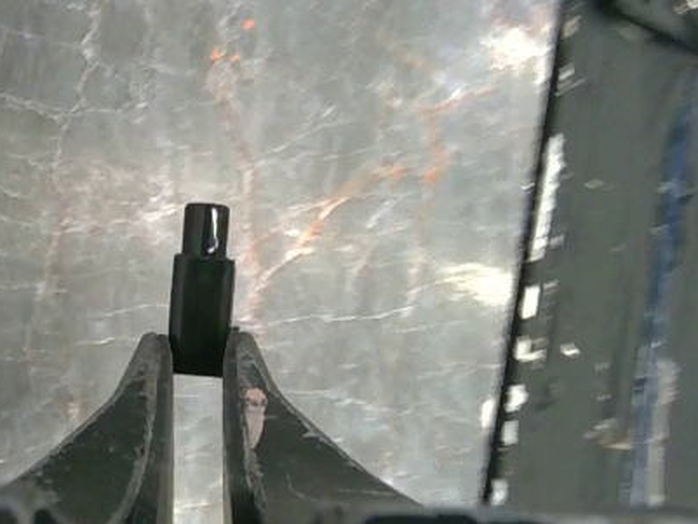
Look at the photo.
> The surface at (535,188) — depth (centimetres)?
28.4 cm
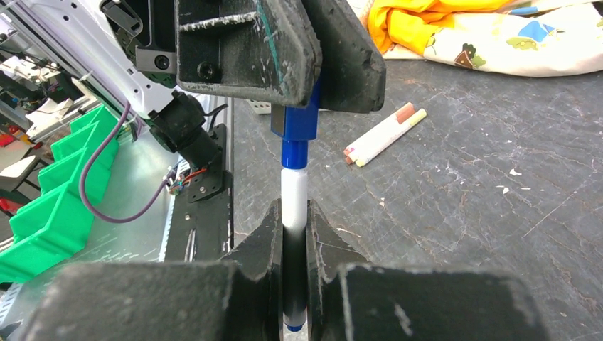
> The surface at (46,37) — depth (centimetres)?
65.2 cm
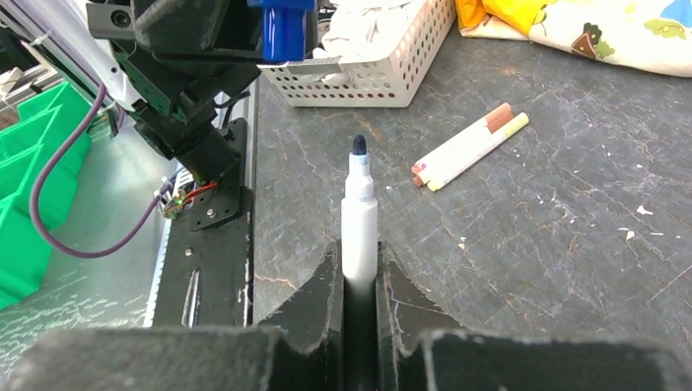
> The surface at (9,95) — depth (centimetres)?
117.4 cm
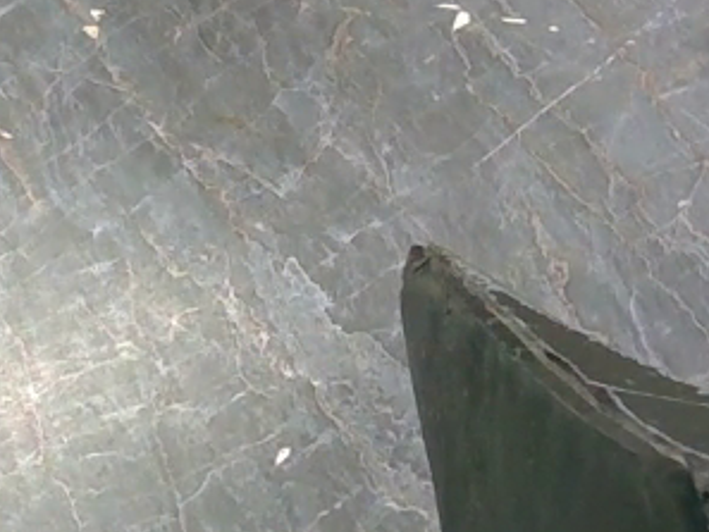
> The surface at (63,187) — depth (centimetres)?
33.2 cm
